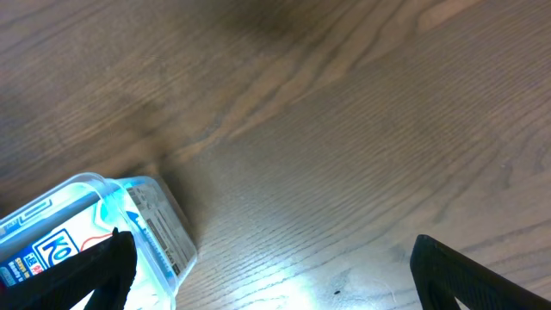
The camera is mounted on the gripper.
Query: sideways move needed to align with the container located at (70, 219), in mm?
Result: 206 millimeters left.
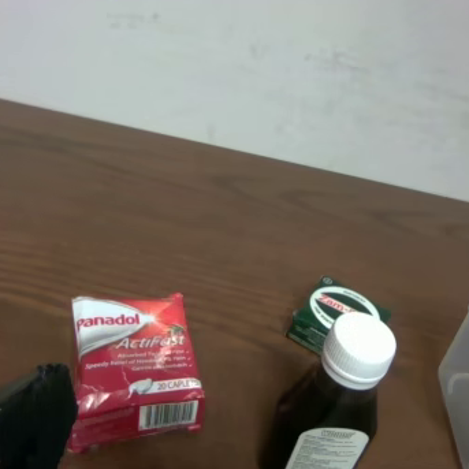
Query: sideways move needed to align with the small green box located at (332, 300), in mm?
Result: 46 millimeters right.
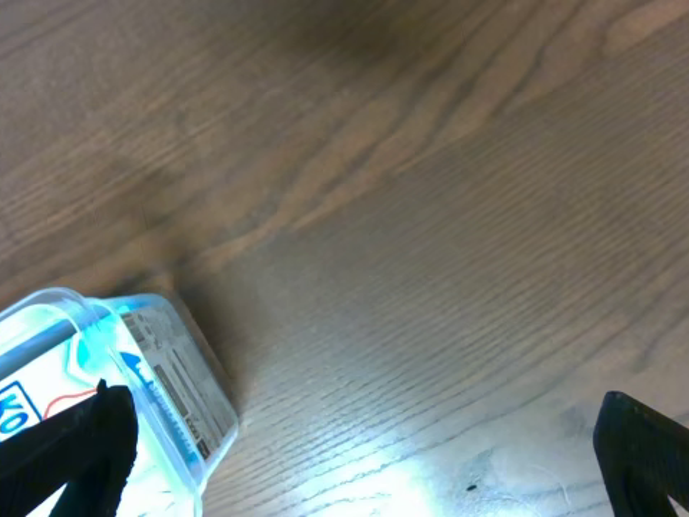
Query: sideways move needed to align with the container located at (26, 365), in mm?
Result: 206 millimeters left.
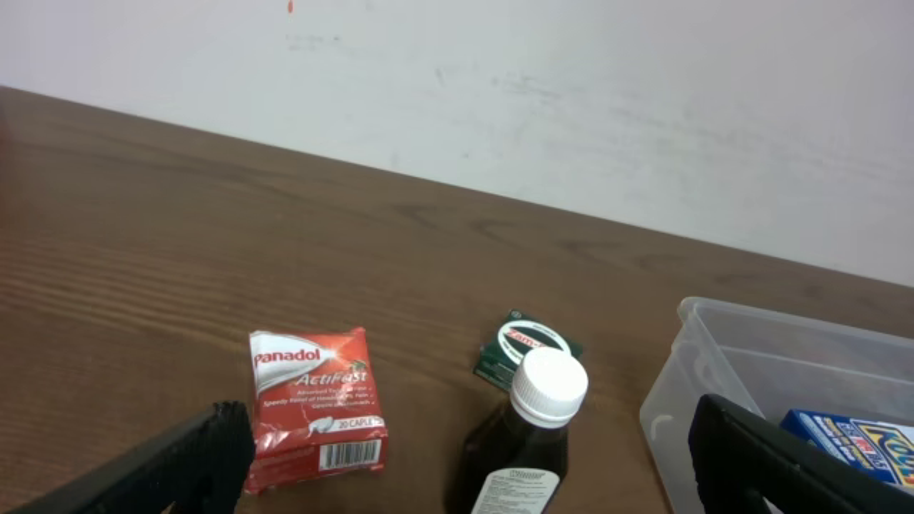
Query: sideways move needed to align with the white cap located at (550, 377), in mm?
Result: 38 millimeters right.
